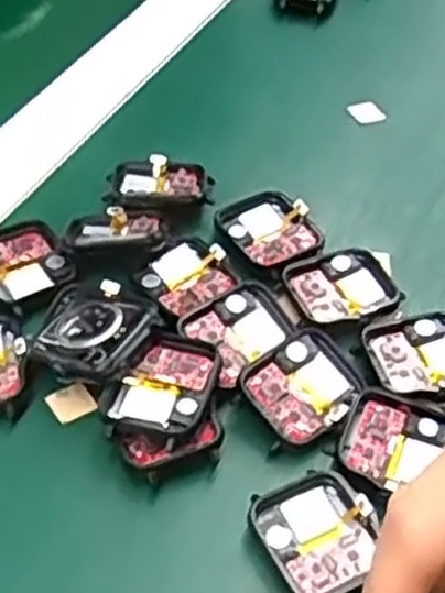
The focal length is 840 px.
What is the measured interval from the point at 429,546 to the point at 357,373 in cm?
11.0

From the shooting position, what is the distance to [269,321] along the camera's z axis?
33.2 centimetres

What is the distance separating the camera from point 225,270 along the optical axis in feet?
1.15

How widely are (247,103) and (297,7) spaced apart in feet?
0.33

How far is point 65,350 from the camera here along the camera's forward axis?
0.993 ft

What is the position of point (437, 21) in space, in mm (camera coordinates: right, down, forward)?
(127, -162, 506)

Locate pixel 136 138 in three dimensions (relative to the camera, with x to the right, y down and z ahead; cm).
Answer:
(-4.3, -7.9, 43.0)

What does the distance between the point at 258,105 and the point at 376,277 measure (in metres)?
0.14

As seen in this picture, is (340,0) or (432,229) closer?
(432,229)

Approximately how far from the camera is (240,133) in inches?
17.24

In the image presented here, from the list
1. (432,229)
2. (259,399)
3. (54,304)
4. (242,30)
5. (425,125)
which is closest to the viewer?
(259,399)

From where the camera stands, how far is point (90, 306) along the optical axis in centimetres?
31.8

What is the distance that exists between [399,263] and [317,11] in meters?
0.21

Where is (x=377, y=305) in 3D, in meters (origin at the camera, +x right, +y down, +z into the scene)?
(0.062, 0.004, 0.336)

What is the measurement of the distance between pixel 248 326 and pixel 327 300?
0.119 ft

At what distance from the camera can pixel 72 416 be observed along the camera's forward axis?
31.0cm

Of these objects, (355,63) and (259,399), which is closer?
(259,399)

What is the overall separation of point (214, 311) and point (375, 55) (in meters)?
0.23

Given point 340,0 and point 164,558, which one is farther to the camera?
point 340,0

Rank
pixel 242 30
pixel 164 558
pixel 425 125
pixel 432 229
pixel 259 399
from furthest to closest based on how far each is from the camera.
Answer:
pixel 242 30, pixel 425 125, pixel 432 229, pixel 259 399, pixel 164 558

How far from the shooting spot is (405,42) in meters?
0.49

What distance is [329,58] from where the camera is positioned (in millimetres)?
478

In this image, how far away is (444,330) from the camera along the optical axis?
33.0cm
